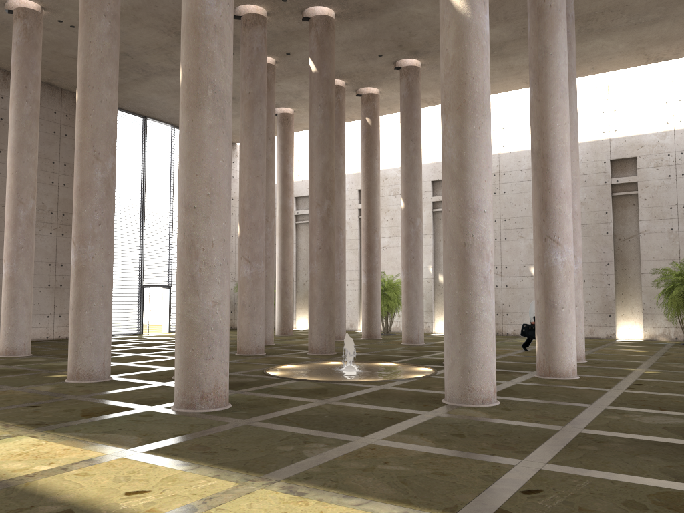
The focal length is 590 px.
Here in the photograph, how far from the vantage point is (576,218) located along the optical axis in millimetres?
15456

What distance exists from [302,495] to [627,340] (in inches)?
846

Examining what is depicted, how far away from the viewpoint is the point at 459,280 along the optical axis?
9.14 meters

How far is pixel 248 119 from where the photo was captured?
17752mm

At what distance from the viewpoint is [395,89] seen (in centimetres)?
2516

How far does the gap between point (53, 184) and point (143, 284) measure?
250 inches

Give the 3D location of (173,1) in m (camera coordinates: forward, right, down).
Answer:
(17.70, -5.04, -7.62)

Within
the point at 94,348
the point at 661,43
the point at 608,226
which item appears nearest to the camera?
the point at 94,348

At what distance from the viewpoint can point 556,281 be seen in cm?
1213

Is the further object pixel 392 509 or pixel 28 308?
pixel 28 308

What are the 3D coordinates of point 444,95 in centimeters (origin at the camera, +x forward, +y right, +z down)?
(953, 165, -259)

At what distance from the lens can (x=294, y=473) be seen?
18.0ft

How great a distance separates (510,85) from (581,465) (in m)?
21.5

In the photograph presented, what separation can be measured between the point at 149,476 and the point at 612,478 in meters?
4.19

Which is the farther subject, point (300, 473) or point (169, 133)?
point (169, 133)

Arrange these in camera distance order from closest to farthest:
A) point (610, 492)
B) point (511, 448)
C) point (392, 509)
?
point (392, 509) < point (610, 492) < point (511, 448)

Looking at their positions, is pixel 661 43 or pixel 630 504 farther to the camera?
pixel 661 43

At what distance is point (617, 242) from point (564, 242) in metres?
13.8

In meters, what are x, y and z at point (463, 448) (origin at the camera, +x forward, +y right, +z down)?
(6.42, 1.32, 2.08)

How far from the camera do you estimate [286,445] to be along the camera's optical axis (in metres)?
6.58

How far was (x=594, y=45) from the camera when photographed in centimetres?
2081

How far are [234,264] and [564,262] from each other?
23.7m

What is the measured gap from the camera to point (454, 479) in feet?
17.5
